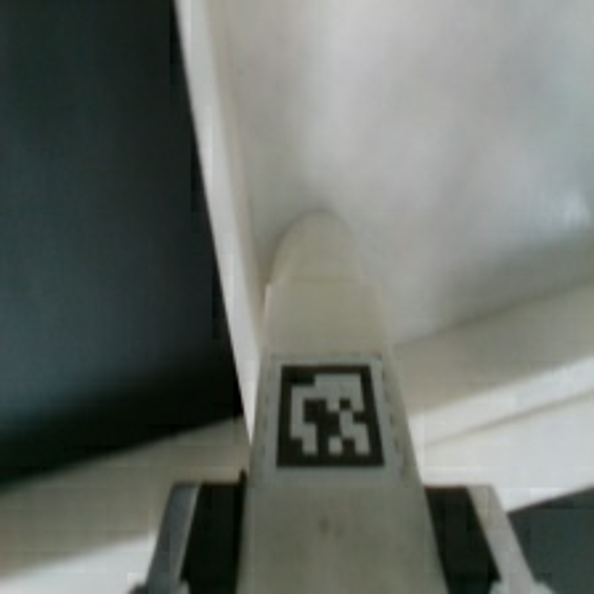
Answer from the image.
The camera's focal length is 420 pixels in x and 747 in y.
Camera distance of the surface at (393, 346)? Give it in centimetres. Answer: 15.4 centimetres
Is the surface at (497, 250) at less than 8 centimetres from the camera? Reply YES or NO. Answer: NO
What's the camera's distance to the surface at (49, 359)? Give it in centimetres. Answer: 15.1 centimetres
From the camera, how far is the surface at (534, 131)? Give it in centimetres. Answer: 13.7 centimetres
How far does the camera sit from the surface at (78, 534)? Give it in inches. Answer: 5.6 inches
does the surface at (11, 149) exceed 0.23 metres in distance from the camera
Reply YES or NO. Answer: NO
